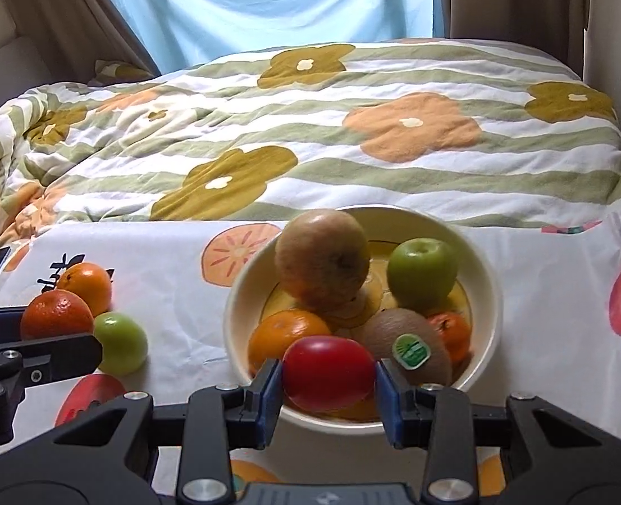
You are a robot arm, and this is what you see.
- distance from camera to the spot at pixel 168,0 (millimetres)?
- approximately 1422 mm
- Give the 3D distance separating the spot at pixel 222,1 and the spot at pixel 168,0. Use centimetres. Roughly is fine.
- approximately 24 cm
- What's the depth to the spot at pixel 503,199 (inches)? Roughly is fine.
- approximately 25 in
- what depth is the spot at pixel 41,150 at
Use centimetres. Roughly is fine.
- approximately 107 cm
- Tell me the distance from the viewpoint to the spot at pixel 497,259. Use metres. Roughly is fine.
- approximately 0.34 m
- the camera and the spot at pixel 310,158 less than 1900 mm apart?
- yes
